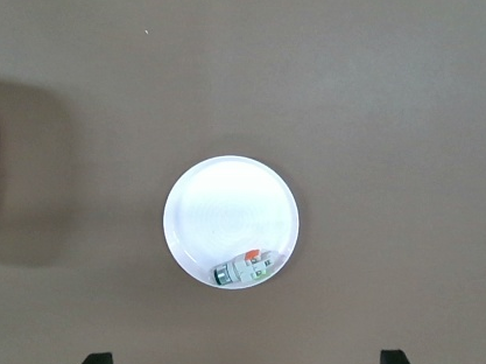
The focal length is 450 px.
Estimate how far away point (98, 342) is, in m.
0.66
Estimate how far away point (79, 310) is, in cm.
65.3
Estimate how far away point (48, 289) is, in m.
0.65
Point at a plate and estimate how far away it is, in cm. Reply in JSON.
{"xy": [230, 208], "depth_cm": 62.3}
